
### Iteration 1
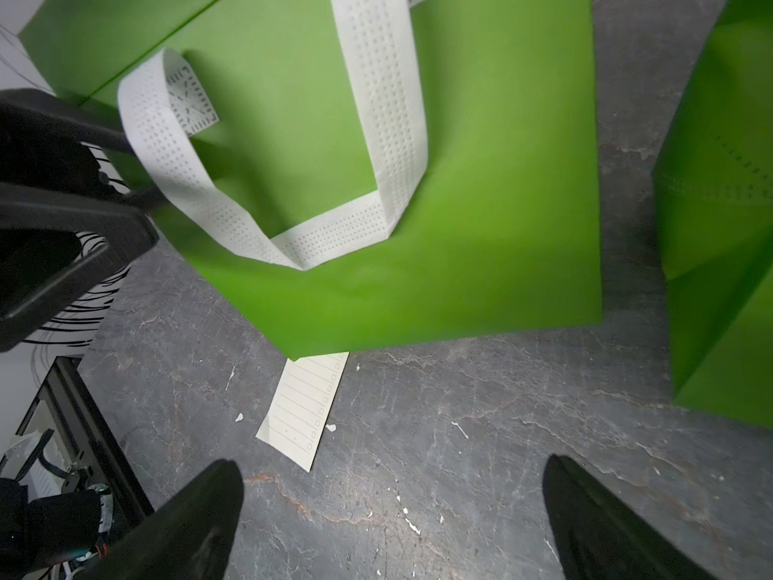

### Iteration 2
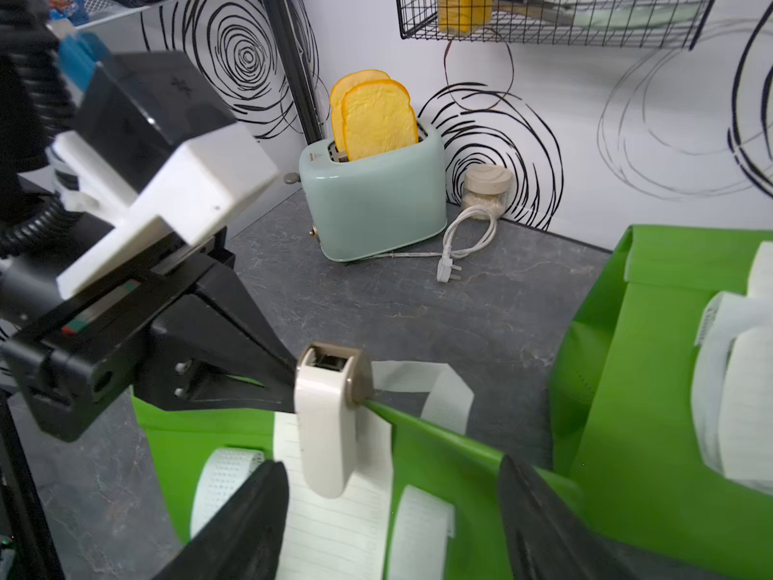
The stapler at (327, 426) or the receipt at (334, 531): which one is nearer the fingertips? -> the stapler
